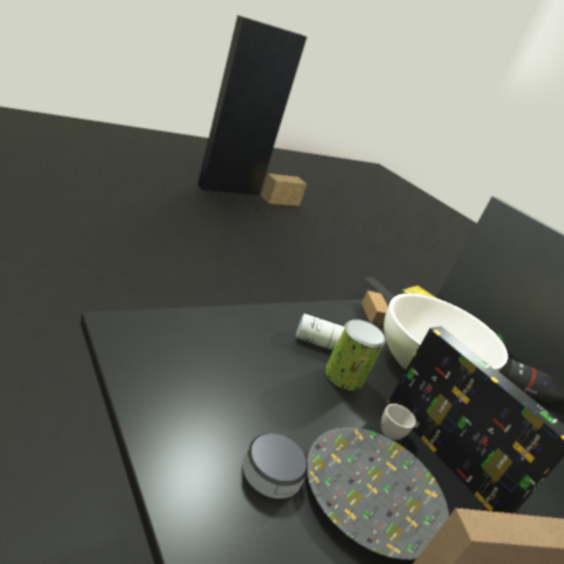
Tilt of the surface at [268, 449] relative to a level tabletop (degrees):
0
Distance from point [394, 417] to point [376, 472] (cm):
13
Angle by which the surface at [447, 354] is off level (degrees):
90
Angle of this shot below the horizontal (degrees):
27
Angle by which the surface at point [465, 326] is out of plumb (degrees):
8
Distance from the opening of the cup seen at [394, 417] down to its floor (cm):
3
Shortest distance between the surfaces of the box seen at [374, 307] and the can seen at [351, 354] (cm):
20
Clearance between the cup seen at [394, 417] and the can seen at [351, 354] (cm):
7
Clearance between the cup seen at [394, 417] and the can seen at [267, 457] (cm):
18
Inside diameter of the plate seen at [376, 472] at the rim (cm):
21
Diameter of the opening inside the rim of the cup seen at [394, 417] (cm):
5
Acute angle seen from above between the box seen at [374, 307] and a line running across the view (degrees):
84
